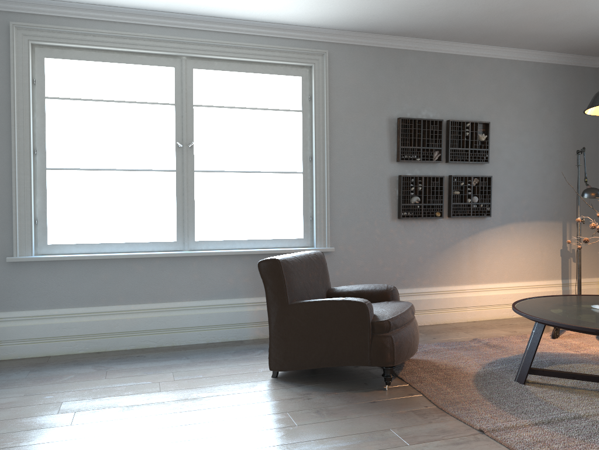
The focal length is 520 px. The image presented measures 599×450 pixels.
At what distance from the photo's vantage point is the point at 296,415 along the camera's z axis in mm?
2764

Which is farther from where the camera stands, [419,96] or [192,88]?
[419,96]

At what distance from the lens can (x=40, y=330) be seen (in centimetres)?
401

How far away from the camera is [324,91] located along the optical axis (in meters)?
4.70

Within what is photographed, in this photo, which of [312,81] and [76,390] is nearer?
[76,390]

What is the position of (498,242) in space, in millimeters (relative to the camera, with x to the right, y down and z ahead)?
(2031, 217, 5304)

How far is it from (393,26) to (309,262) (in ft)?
7.69

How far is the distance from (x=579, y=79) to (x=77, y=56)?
5.02 meters

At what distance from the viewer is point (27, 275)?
4016 millimetres

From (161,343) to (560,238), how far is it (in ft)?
13.8

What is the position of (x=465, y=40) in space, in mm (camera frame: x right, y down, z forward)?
(1602, -1745, 5011)

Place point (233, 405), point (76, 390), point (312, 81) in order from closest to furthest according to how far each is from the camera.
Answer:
1. point (233, 405)
2. point (76, 390)
3. point (312, 81)

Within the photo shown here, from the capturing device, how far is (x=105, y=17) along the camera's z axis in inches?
164

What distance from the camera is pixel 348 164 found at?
4.81m

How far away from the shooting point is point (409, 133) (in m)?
4.91

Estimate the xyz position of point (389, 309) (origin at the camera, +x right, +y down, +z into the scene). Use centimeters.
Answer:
(58, 57, 336)

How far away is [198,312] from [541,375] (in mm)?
2634

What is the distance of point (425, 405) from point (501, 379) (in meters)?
0.70

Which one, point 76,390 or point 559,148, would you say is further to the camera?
point 559,148

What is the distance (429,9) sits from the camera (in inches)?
167

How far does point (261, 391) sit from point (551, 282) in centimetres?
374

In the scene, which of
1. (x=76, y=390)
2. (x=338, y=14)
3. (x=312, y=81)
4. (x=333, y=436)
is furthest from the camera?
(x=312, y=81)

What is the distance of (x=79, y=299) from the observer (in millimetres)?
4130
